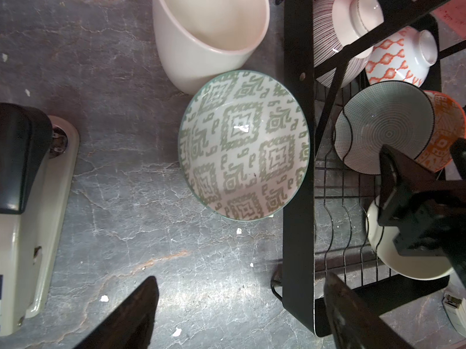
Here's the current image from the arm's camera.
[request] If you push the stapler sideways from its right side, as seen from the camera, does it move away from the gripper or toward the gripper?
[reply] Away from the gripper
[request] Nudging the stapler so it sits nearer the image's vertical centre line means moving it which way, right or left?
[reply] Right
